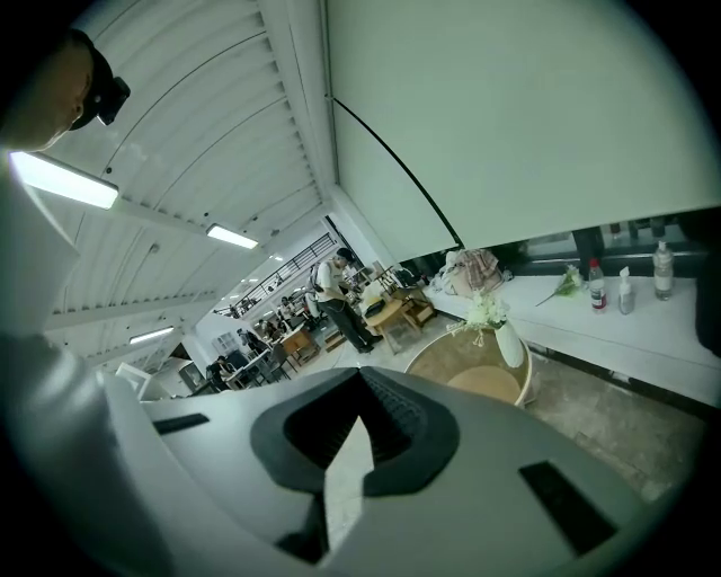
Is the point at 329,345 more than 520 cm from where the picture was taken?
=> Nope
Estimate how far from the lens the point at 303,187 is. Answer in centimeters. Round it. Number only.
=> 285
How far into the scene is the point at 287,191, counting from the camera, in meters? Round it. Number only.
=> 2.64
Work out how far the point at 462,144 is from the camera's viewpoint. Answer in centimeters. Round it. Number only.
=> 67
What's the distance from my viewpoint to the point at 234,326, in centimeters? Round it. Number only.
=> 433
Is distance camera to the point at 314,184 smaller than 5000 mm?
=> Yep
